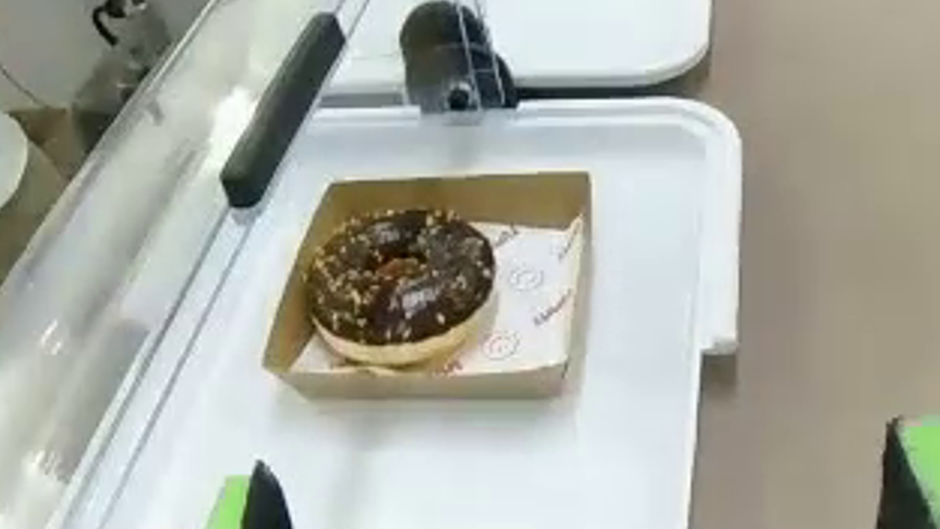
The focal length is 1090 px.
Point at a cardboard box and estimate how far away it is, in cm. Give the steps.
Location: (500, 199)
Edge pixels: (286, 285), (587, 285)
Span in pixels = 587 - 286 = 301 px
Real span: about 14.7 cm
Depth = focal length * real span / span in pixels = 1090 * 14.7 / 301 = 53.2 cm
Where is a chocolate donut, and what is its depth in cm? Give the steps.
Location: (400, 287)
Edge pixels: (307, 288), (491, 288)
Span in pixels = 491 - 307 = 184 px
Real span: about 8.8 cm
Depth = focal length * real span / span in pixels = 1090 * 8.8 / 184 = 52.1 cm
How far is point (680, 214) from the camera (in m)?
0.557
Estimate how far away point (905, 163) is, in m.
0.571
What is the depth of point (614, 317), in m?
0.513
